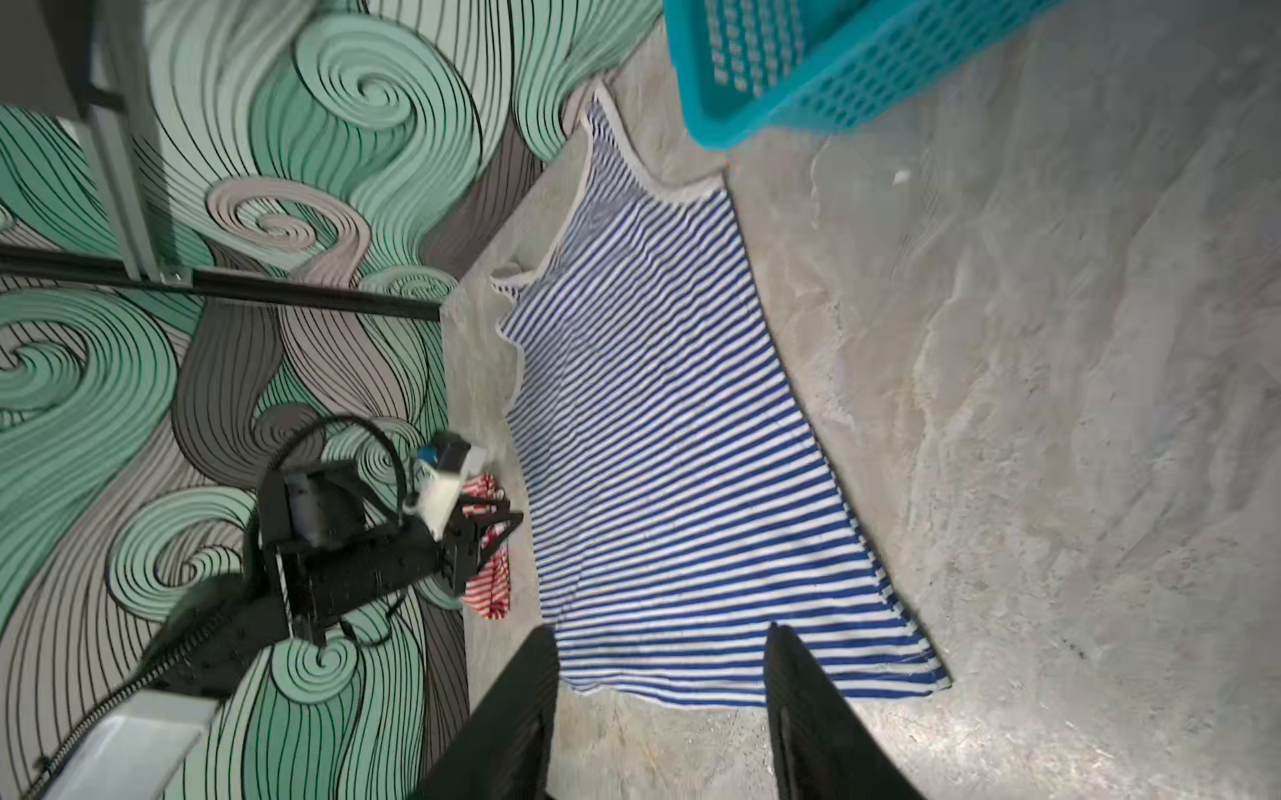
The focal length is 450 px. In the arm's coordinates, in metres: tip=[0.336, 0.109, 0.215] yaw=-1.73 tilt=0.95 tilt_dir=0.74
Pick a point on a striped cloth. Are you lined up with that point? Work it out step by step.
Striped cloth: at (696, 526)
Going straight down, the gripper lands at: (651, 651)
Gap right in the image ≈ -0.179 m (as if seen from straight overhead; perspective puts the point's pixel right of the landing spot)
Gap up in the image ≈ -0.032 m (as if seen from straight overhead; perspective puts the point's pixel above the landing spot)
Image right, in the arm's axes = (cos(yaw), sin(yaw)) = (cos(-1.73), sin(-1.73)) = (-0.159, -0.987)
Image up, in the arm's axes = (-sin(yaw), cos(yaw)) = (0.987, -0.159)
Move = gap right × image right + gap up × image up = -0.179 × (-0.159, -0.987) + (-0.032) × (0.987, -0.159) = (-0.003, 0.182) m
Target = tip + move = (0.336, 0.109) + (-0.003, 0.182) = (0.333, 0.291) m
Length of the move = √((-0.003)² + 0.182²) = 0.182 m
Lined up (within 0.02 m)? 0.182 ≥ 0.02, so no
